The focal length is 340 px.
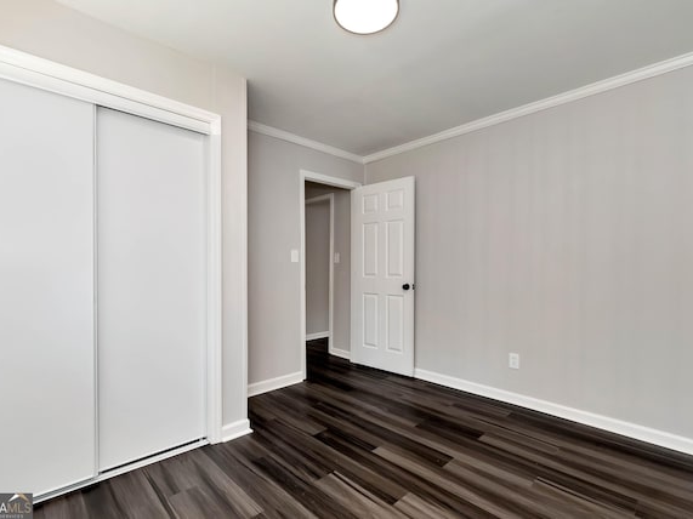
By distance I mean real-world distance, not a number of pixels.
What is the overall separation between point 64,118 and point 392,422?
108 inches

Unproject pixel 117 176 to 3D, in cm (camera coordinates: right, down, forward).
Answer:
(-131, -47, 192)

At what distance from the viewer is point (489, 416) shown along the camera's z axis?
264cm

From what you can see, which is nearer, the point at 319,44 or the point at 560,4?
the point at 560,4

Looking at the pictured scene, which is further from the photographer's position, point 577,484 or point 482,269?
point 482,269

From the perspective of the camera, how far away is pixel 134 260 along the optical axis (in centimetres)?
198

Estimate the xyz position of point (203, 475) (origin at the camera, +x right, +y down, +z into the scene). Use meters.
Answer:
(-0.80, 1.20, 1.88)

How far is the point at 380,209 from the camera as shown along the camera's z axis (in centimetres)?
377

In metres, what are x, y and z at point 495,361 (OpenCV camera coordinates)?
(1.31, 0.90, 2.99)

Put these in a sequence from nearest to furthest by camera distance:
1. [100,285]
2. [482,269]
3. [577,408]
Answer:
[100,285] < [577,408] < [482,269]

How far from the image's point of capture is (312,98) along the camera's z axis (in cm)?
268

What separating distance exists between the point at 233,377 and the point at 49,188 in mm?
1504

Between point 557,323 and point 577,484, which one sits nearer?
point 577,484

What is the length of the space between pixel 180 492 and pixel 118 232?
1.44m

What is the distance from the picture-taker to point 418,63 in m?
2.20

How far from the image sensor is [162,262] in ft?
6.82

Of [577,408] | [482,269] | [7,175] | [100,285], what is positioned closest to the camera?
[7,175]

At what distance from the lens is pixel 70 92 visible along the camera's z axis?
1.72m

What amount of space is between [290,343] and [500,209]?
2.33m

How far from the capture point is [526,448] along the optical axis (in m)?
2.18

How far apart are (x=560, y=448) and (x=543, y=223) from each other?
161 cm

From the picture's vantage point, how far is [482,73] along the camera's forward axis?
2319mm

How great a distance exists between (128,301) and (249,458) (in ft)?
3.87
